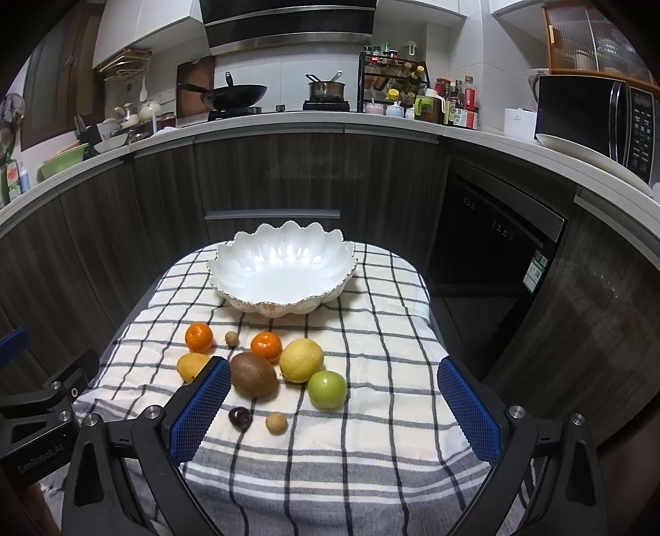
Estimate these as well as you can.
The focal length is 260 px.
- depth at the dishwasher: 57.5 cm.
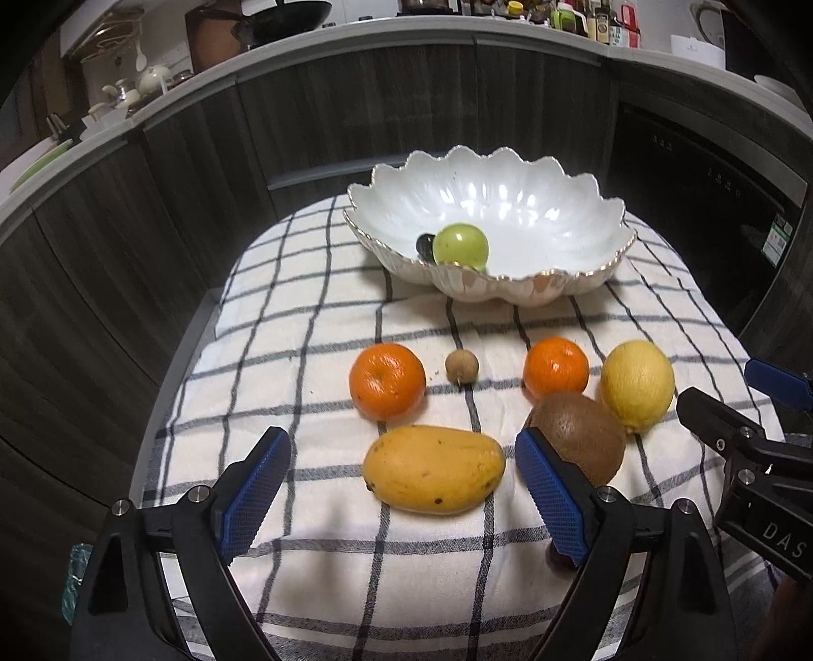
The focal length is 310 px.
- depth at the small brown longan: 20.2 cm.
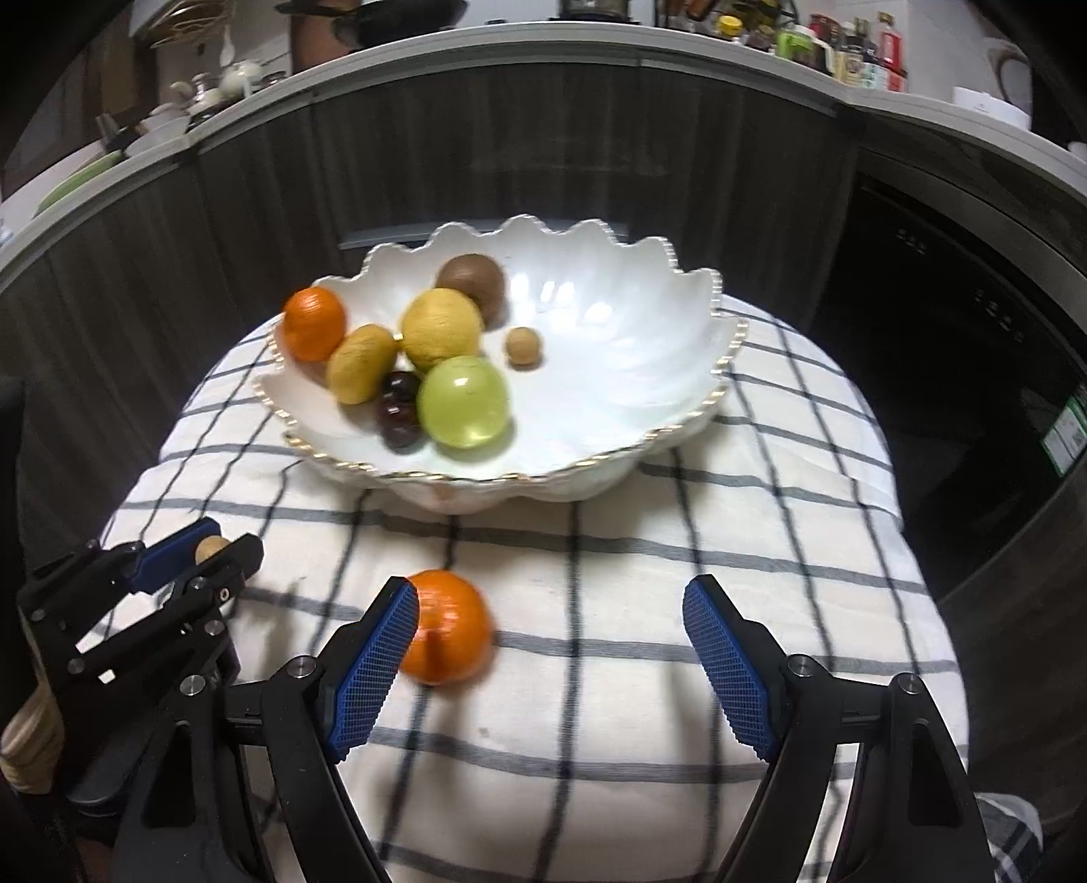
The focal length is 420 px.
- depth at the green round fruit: 20.1 cm.
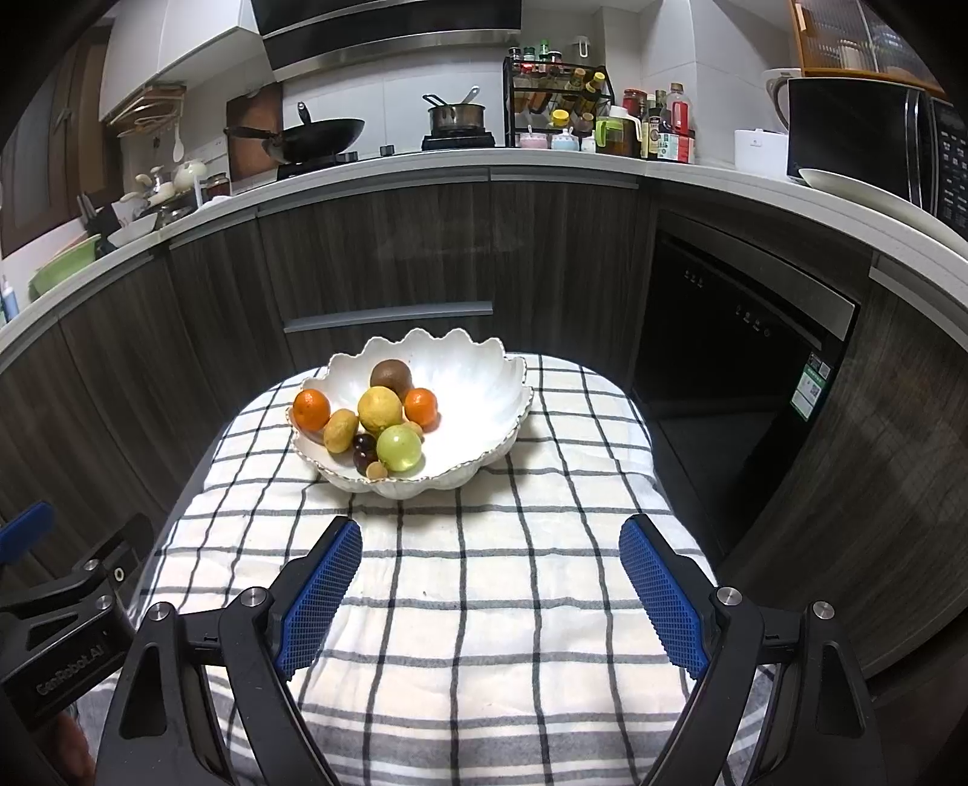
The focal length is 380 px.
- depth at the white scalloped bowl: 48.6 cm.
